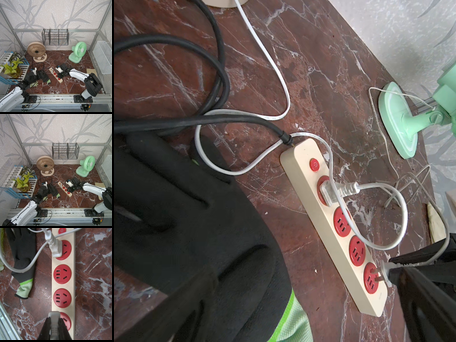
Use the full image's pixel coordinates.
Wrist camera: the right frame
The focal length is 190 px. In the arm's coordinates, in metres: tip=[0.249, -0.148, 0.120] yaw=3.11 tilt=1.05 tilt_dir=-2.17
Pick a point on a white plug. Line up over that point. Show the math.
White plug: at (330, 190)
Going straight down, the gripper lands at: (225, 265)
Error right in the image ≈ 0.099 m
Error up in the image ≈ 0.071 m
Image right, in the arm's axes = (cos(yaw), sin(yaw)) = (cos(3.11), sin(3.11)) = (-1.000, 0.032)
Image up, in the arm's axes = (-sin(yaw), cos(yaw)) = (-0.032, -1.000)
Move = error right × image right + error up × image up = 0.099 × (-1.000, 0.032) + 0.071 × (-0.032, -1.000) = (-0.101, -0.068) m
New position = tip + move = (0.249, -0.148) + (-0.101, -0.068) = (0.148, -0.216) m
Length of the move = √((-0.101)² + (-0.068)²) = 0.122 m
Lined up before the move (within 0.02 m)? 0.122 ≥ 0.02, so no
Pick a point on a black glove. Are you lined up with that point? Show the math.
Black glove: at (167, 207)
Going straight down, the gripper lands at: (225, 265)
Error right in the image ≈ -0.051 m
Error up in the image ≈ 0.039 m
Image right, in the arm's axes = (cos(yaw), sin(yaw)) = (cos(3.11), sin(3.11)) = (-1.000, 0.032)
Image up, in the arm's axes = (-sin(yaw), cos(yaw)) = (-0.032, -1.000)
Move = error right × image right + error up × image up = -0.051 × (-1.000, 0.032) + 0.039 × (-0.032, -1.000) = (0.050, -0.041) m
New position = tip + move = (0.249, -0.148) + (0.050, -0.041) = (0.299, -0.189) m
Length of the move = √(0.050² + (-0.041)²) = 0.065 m
Lined up (within 0.02 m)? 0.065 ≥ 0.02, so no
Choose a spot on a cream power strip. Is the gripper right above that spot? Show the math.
Cream power strip: at (300, 178)
Going straight down, the gripper lands at: (225, 265)
Error right in the image ≈ 0.073 m
Error up in the image ≈ 0.086 m
Image right, in the arm's axes = (cos(yaw), sin(yaw)) = (cos(3.11), sin(3.11)) = (-1.000, 0.032)
Image up, in the arm's axes = (-sin(yaw), cos(yaw)) = (-0.032, -1.000)
Move = error right × image right + error up × image up = 0.073 × (-1.000, 0.032) + 0.086 × (-0.032, -1.000) = (-0.076, -0.084) m
New position = tip + move = (0.249, -0.148) + (-0.076, -0.084) = (0.173, -0.232) m
Length of the move = √((-0.076)² + (-0.084)²) = 0.113 m
Lined up (within 0.02 m)? 0.113 ≥ 0.02, so no
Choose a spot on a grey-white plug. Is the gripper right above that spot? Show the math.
Grey-white plug: at (385, 267)
Going straight down, the gripper lands at: (225, 265)
Error right in the image ≈ 0.176 m
Error up in the image ≈ -0.010 m
Image right, in the arm's axes = (cos(yaw), sin(yaw)) = (cos(3.11), sin(3.11)) = (-1.000, 0.032)
Image up, in the arm's axes = (-sin(yaw), cos(yaw)) = (-0.032, -1.000)
Move = error right × image right + error up × image up = 0.176 × (-1.000, 0.032) + (-0.010) × (-0.032, -1.000) = (-0.176, 0.016) m
New position = tip + move = (0.249, -0.148) + (-0.176, 0.016) = (0.073, -0.132) m
Length of the move = √((-0.176)² + 0.016²) = 0.177 m
Lined up (within 0.02 m)? 0.177 ≥ 0.02, so no
